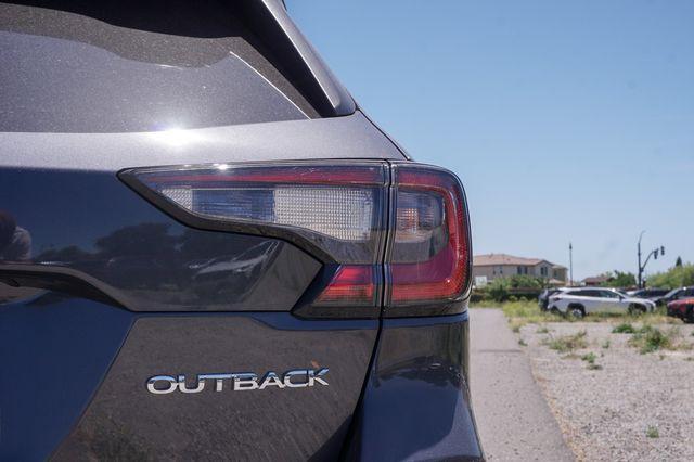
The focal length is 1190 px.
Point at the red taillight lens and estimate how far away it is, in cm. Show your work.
Position in the image: (336, 223)
Edge pixels: (125, 171), (466, 259)
Apparent size = √((466 - 125)² + (259 - 171)²) = 352 px
Physical size ≈ 42.9 cm
Distance from the camera = focal length · physical size / apparent size = 1190 · 42.9 / 352 = 145.0 cm
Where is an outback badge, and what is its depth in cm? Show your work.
Position in the image: (238, 381)
Edge pixels: (146, 385), (324, 376)
Apparent size = √((324 - 146)² + (385 - 376)²) = 178 px
Physical size ≈ 21.6 cm
Distance from the camera = focal length · physical size / apparent size = 1190 · 21.6 / 178 = 144.4 cm
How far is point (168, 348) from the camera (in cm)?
144.1
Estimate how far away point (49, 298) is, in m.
1.439
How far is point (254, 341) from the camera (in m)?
1.444
